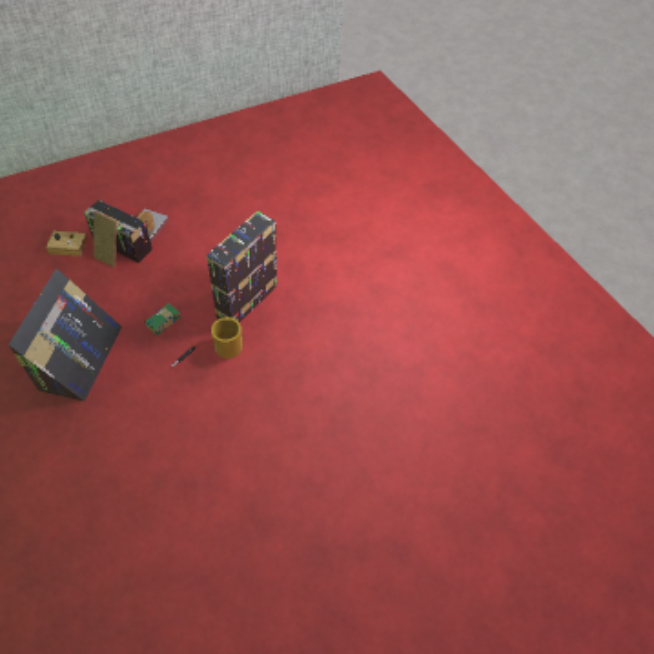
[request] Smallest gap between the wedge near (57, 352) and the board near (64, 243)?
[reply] 5.9 inches
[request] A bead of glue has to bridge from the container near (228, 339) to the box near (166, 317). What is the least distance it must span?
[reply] 3.4 inches
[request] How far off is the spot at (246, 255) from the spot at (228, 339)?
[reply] 5.4 inches
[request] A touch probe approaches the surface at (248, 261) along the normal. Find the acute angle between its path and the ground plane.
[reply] 0 deg
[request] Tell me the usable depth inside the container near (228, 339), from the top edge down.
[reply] 1.7 inches
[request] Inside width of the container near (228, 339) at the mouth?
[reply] 1.6 inches
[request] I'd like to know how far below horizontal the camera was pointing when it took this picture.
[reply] 54 deg
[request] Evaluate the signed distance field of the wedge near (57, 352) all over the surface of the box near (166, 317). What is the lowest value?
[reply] 1.7 inches
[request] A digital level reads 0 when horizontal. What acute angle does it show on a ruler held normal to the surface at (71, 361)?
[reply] 32 deg
